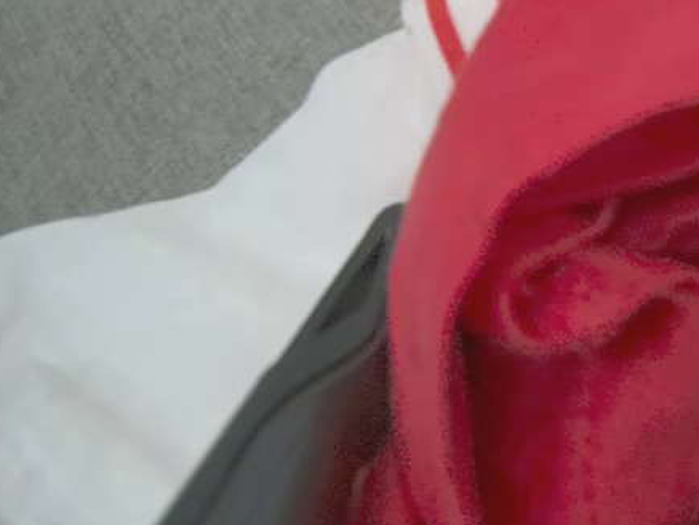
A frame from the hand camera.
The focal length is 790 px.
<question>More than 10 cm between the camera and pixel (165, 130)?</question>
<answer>yep</answer>
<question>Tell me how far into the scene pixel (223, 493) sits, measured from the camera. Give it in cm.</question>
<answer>approx. 7.3 cm</answer>
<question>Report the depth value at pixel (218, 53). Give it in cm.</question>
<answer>approx. 16.6 cm</answer>
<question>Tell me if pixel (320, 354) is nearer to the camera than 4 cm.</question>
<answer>nope</answer>
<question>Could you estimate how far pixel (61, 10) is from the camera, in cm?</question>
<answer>approx. 18.8 cm</answer>
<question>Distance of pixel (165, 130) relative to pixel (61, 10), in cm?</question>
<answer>approx. 4.4 cm</answer>
